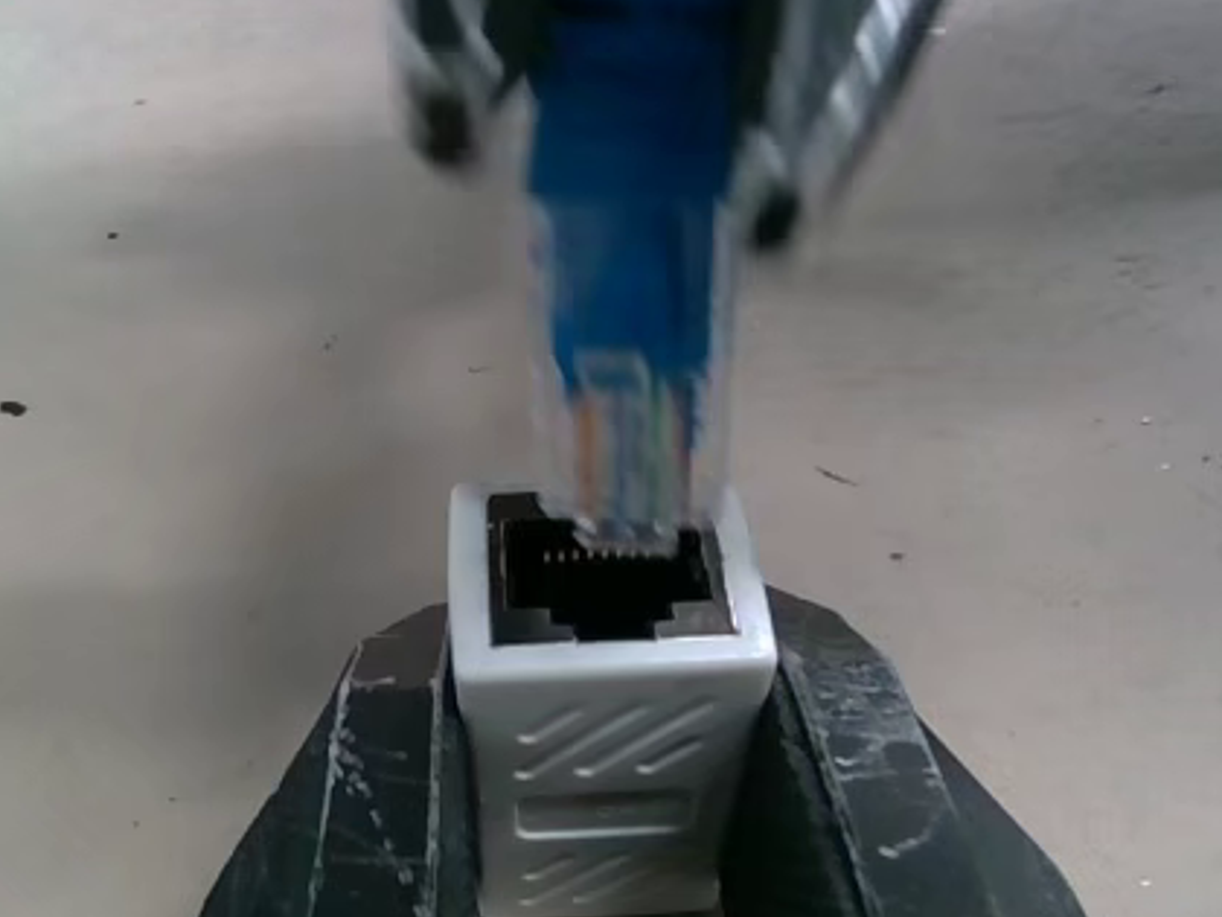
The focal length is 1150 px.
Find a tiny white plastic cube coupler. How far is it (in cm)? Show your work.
Pixel: (606, 746)
Opposite edges: (458, 703), (763, 703)
Size in the image = 763 − 458 = 305 px
Real size ≈ 2.0 cm
Depth = focal length × real size / size in the image = 1150 × 2.0 / 305 = 7.5 cm
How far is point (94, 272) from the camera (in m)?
0.158
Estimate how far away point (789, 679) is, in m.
0.075
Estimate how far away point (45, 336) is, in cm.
14.8
